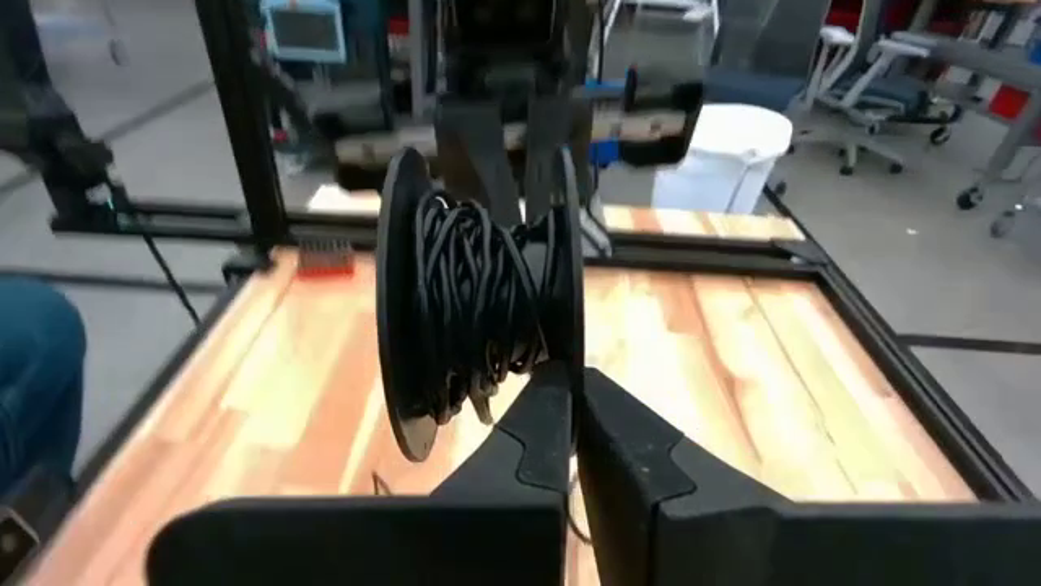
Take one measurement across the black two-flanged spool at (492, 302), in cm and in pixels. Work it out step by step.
True size ≈ 4.0 cm
Edges: (377, 305), (580, 301)
Size in pixels = √((580 − 377)² + (305 − 301)²) = 203 px
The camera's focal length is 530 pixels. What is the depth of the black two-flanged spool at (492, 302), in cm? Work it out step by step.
Distance = focal length × true size / size in pixels = 530 × 4.0 / 203 = 10.4 cm
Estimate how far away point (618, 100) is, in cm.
25.2
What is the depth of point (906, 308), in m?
1.986
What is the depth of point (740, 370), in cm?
55.5
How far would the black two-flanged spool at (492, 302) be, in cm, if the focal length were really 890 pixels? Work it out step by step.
Distance = focal length × true size / size in pixels = 890 × 4.0 / 203 = 17.5 cm
